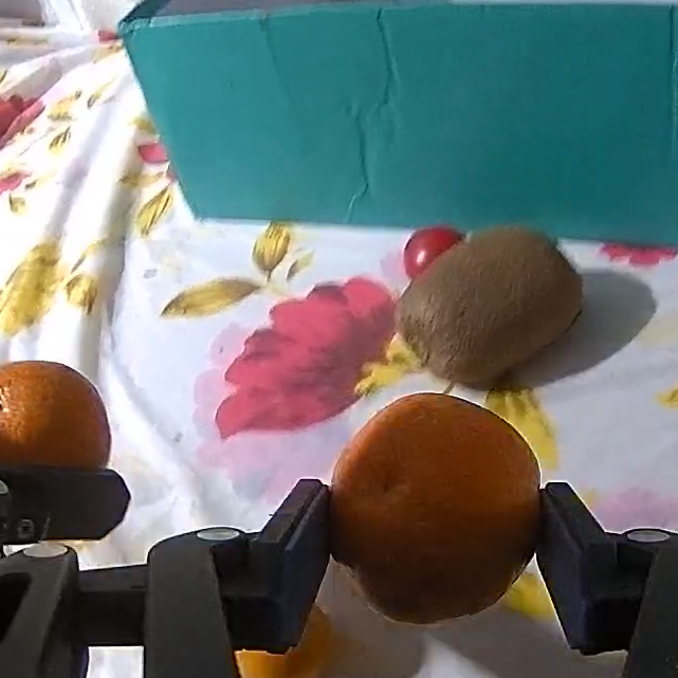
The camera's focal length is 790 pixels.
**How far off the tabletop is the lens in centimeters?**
21.8 cm.

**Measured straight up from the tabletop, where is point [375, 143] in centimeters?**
4.6 cm.

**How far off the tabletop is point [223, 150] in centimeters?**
4.2 cm.

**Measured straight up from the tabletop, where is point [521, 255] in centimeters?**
3.4 cm.

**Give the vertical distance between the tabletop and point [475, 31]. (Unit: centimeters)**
9.7 cm.

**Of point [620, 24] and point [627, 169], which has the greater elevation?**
Point [620, 24].

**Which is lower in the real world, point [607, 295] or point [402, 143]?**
Point [607, 295].

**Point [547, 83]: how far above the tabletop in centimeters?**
7.5 cm.

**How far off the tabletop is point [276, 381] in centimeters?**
0.0 cm.

